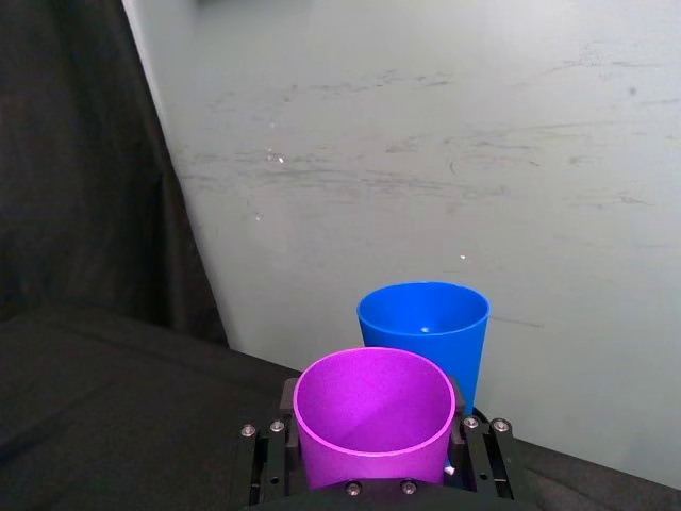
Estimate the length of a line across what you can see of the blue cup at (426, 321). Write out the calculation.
Physical size: about 6.1 cm
Opposite edges: (377, 289), (481, 358)
Size in pixels = sqrt((481 - 377)^2 + (358 - 289)^2) = 125 px
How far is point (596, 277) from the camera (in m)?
0.510
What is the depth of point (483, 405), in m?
0.678
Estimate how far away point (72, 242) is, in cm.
71.6
